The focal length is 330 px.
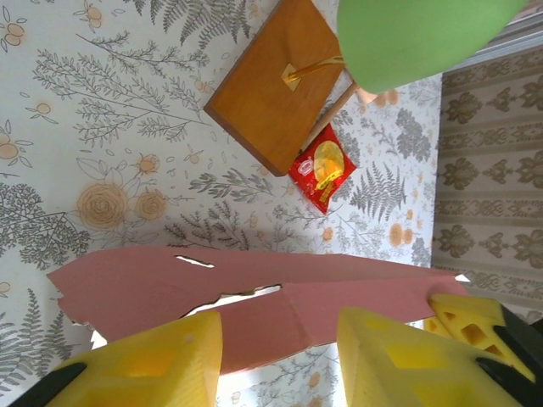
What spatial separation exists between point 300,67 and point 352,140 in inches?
5.71

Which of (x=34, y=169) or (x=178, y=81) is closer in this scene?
(x=34, y=169)

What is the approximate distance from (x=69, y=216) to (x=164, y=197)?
0.269ft

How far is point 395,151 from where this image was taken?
22.56 inches

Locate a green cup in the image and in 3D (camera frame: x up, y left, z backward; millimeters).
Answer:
(416, 38), at (105, -90, -208)

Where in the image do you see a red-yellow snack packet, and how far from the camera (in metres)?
(322, 174), 0.439 metres

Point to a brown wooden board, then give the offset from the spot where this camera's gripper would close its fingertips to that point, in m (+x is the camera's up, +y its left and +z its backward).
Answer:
(271, 102), offset (0.152, 0.005, -0.287)

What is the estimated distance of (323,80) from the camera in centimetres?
43.3

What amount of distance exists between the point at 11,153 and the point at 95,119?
67 mm

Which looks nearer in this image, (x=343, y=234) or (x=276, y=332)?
(x=276, y=332)

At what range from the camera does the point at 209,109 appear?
34.2 centimetres

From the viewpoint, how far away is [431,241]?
659mm

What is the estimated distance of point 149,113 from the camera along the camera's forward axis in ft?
1.023

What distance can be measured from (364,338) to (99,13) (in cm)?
33.5

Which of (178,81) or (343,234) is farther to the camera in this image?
(343,234)

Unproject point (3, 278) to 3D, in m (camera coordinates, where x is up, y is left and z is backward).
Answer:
(-0.056, 0.204, -0.246)

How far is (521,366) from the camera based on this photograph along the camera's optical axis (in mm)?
161

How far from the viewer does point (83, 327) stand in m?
0.280

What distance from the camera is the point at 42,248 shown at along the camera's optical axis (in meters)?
0.261

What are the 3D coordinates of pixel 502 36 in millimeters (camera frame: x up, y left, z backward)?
(321, -435, -624)
